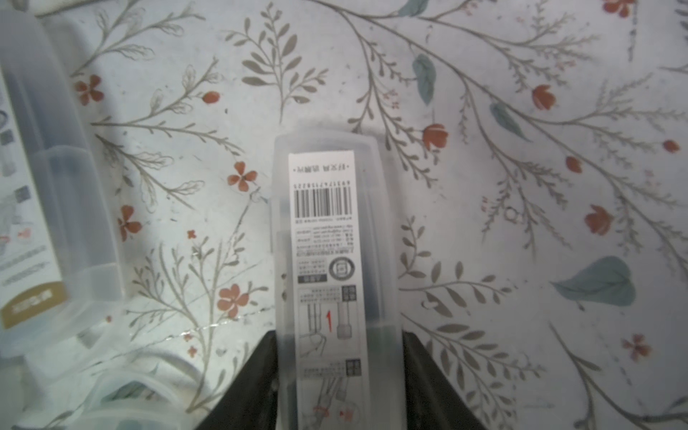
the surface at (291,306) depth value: 3 inches
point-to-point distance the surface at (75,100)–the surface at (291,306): 5 inches
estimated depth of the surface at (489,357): 4 inches
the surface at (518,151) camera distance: 4 inches
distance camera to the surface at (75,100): 4 inches
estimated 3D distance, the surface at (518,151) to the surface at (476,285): 2 inches
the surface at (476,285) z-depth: 4 inches
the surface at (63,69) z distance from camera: 4 inches
